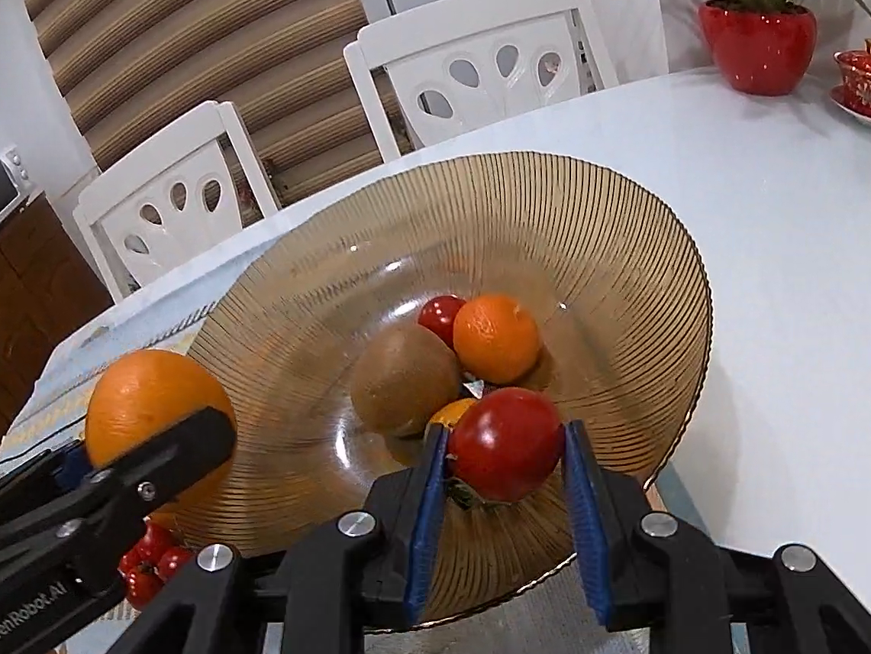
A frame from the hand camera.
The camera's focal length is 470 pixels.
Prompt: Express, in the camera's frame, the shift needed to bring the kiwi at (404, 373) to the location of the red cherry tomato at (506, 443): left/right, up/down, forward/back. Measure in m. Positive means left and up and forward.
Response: (-0.045, -0.005, -0.103)

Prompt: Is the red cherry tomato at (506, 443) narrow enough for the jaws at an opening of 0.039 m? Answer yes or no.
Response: yes

